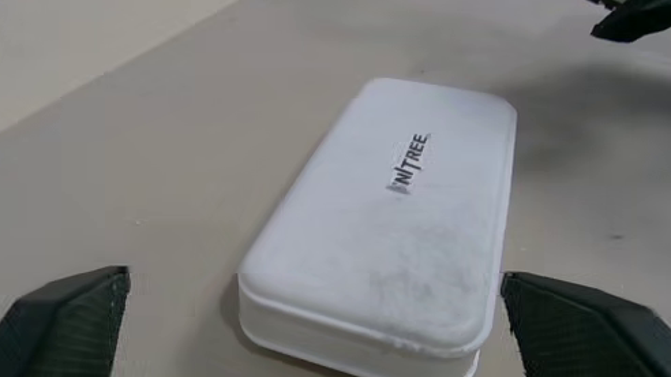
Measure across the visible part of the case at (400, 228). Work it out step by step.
Real size ≈ 8.4 cm
Edge pixels: (286, 193), (501, 260)
Apparent size = √((501 − 286)² + (260 − 193)²) = 225 px
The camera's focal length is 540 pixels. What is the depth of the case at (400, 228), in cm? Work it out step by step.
Distance from the camera = focal length × real size / apparent size = 540 × 8.4 / 225 = 20.2 cm
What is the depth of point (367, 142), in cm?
24.8
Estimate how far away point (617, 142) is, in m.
0.298
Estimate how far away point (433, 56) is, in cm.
39.4
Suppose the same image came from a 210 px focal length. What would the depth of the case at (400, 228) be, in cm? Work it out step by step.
Distance from the camera = focal length × real size / apparent size = 210 × 8.4 / 225 = 7.8 cm
